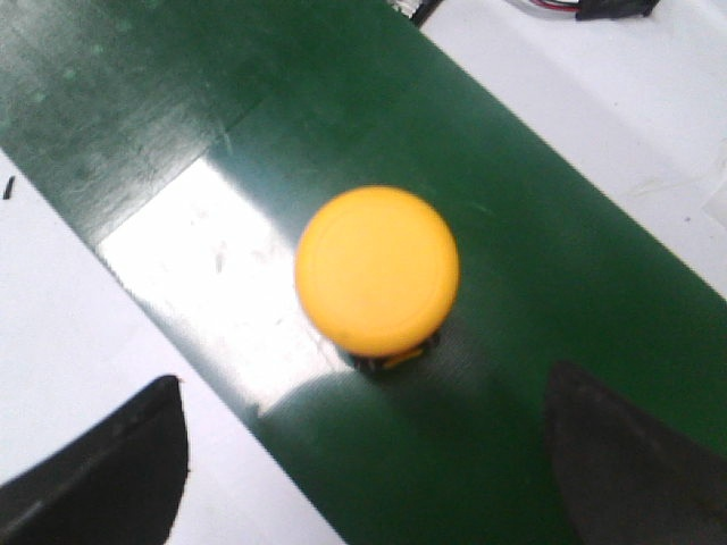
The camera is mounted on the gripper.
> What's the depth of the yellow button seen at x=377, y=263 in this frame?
Approx. 121 millimeters
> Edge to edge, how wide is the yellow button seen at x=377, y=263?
Approx. 37 millimeters
